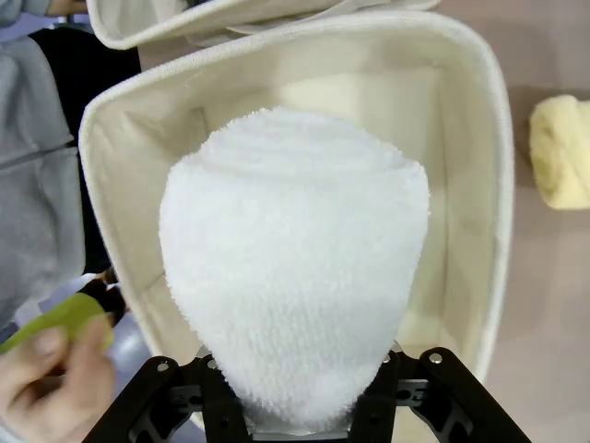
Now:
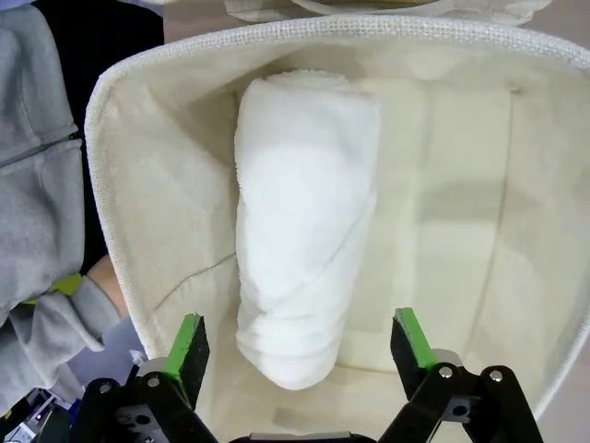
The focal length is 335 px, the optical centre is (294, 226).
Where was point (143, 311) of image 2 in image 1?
[134, 289]
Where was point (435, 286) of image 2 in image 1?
hidden
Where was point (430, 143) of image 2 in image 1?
[367, 126]
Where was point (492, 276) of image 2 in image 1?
[448, 239]
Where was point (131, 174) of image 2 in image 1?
[117, 180]
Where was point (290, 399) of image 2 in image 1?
hidden
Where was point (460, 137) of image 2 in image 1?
[393, 116]
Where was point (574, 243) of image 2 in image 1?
[484, 184]
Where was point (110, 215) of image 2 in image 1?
[102, 211]
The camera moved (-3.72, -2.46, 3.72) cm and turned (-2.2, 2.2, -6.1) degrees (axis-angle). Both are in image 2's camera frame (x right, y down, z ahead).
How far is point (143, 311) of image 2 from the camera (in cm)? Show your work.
Same point in image 1: (134, 289)
Lens distortion: too large to triangulate
Estimated depth ~ 17.0 cm
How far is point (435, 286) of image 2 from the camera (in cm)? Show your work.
Same point in image 1: hidden, so can't triangulate
Estimated depth ~ 25.1 cm
